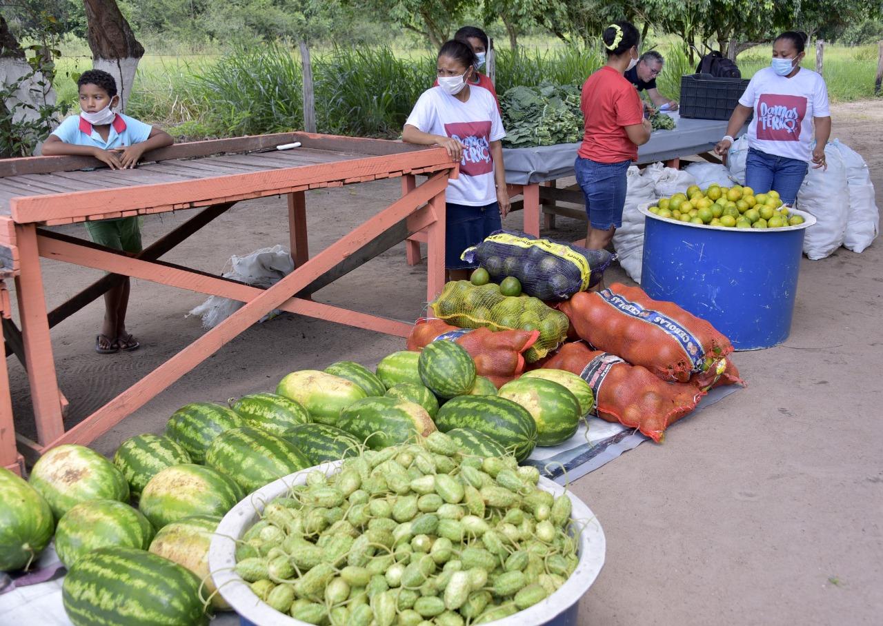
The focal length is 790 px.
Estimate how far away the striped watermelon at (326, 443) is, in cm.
304.1
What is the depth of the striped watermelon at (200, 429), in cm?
326.2
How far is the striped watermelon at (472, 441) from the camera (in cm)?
307.6
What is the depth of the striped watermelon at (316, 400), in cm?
351.8
